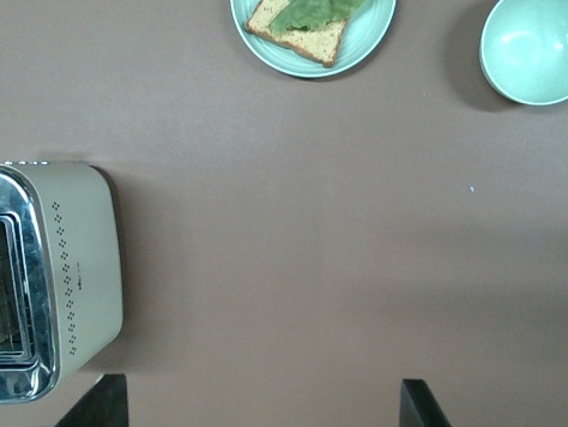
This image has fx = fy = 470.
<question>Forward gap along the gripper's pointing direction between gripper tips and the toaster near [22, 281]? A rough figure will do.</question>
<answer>30 cm.</answer>
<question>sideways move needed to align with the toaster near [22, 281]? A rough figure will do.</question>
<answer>Left: 27 cm.</answer>
